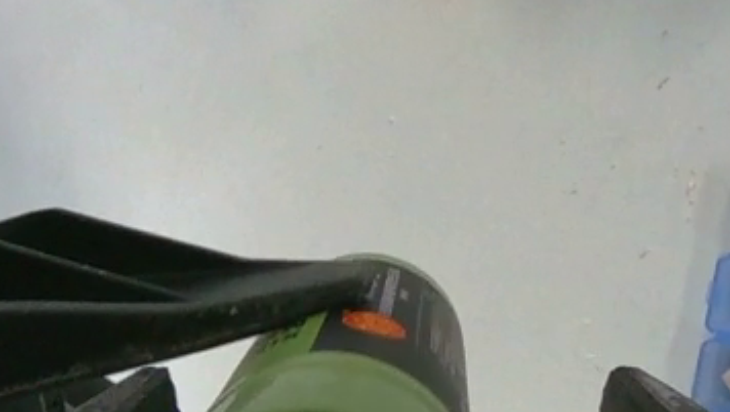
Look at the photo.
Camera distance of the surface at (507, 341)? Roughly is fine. Around 35 centimetres
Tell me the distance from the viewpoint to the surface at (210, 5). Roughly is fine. Around 42 centimetres
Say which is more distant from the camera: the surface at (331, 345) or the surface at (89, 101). The surface at (89, 101)
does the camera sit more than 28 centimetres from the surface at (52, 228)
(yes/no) No
